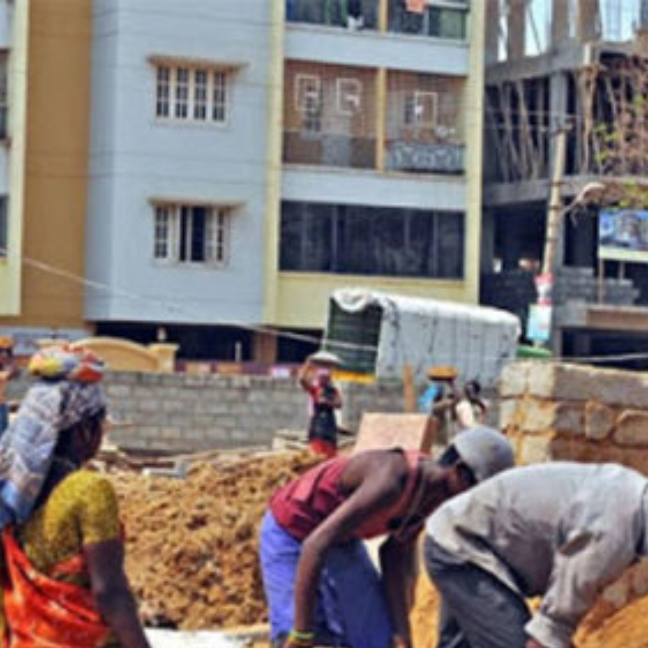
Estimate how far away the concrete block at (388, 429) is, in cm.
957.8
